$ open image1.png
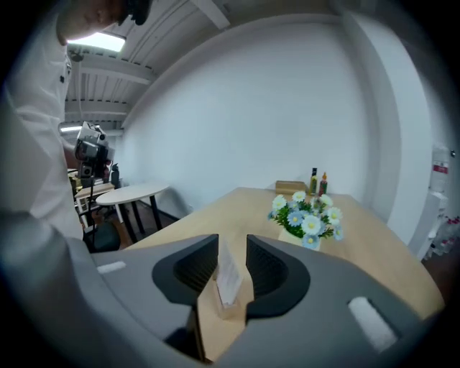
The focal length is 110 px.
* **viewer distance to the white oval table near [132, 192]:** 41.6 inches.
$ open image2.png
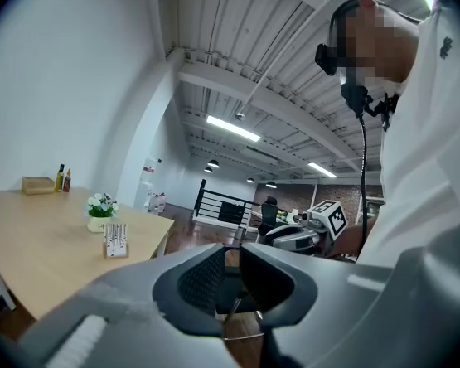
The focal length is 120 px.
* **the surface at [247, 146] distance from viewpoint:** 162.5 inches.
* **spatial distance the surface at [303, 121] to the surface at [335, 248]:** 99.7 inches.
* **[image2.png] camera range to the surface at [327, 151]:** 122.8 inches.
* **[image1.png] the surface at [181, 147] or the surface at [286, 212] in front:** The surface at [286, 212].
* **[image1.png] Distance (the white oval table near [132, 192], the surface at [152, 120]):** 60.2 inches.
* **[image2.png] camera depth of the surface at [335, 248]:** 10.0 inches.
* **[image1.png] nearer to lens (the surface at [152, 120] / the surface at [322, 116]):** The surface at [322, 116].
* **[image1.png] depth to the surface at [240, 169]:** 42.2 inches.
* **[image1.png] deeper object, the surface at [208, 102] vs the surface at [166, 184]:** The surface at [166, 184].
